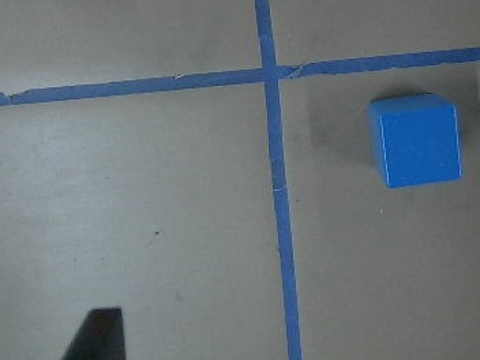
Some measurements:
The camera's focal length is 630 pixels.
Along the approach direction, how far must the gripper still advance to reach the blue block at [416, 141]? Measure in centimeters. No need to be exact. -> Roughly 24 cm
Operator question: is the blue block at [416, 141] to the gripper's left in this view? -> No
